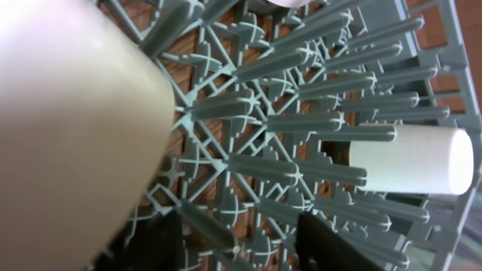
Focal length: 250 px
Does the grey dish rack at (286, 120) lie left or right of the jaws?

right

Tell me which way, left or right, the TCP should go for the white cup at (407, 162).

right

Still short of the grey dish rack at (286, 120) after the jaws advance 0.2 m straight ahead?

No.

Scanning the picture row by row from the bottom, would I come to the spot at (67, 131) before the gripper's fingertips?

No.

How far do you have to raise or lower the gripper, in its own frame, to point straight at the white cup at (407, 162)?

0.043 m down.

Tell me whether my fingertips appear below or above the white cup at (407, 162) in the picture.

Below.

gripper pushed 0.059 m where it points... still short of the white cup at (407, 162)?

Yes.

